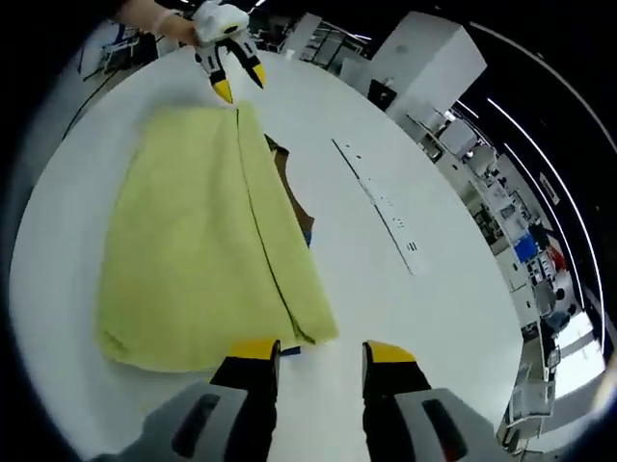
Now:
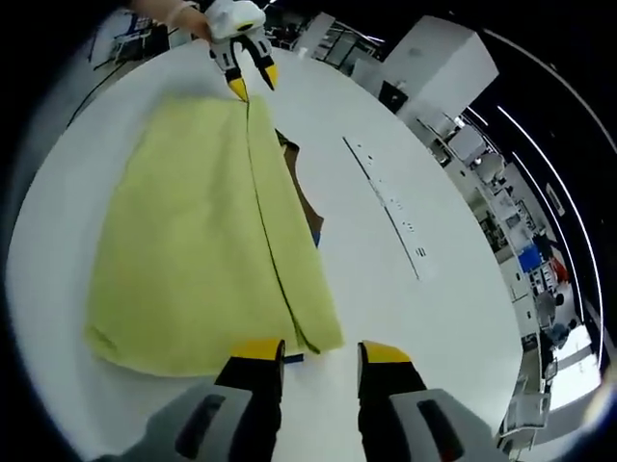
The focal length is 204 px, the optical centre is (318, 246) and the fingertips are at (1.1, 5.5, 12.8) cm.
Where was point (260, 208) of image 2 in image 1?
[253, 210]
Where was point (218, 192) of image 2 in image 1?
[213, 199]
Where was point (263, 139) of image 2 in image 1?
[254, 145]
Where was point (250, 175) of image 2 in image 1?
[243, 181]
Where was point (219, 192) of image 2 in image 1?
[214, 200]
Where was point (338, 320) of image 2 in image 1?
[332, 313]
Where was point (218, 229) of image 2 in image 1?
[215, 234]
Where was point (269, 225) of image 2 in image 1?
[263, 228]
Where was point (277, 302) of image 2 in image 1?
[274, 301]
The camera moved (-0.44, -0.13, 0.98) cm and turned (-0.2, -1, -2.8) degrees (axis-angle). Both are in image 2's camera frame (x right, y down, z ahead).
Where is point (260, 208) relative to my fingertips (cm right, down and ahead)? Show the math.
Match in image 1: (253, 210)
Lens distortion: small
Corrected for the turn = (253, 210) rotated by (0.2, 1, 2.8) degrees = (259, 206)
Disparity in y = 206 - 208 = -2 px, too small to triangulate
Estimated depth ≈ 17.0 cm
Right of the camera ≈ -5.0 cm
Down from the camera ≈ -3.3 cm
From the fingertips = (right, down, depth) - fingertips = (-5.0, -3.3, 17.0) - (1.1, 5.5, 12.8) = (-6.1, -8.8, 4.2) cm
Between the fingers? no
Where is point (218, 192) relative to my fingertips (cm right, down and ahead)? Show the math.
Match in image 1: (213, 199)
Lens distortion: too large to triangulate
Estimated depth ≈ 15.7 cm
Right of the camera ≈ -8.6 cm
Down from the camera ≈ -4.7 cm
From the fingertips = (right, down, depth) - fingertips = (-8.6, -4.7, 15.7) - (1.1, 5.5, 12.8) = (-9.7, -10.2, 2.9) cm
Between the fingers? no
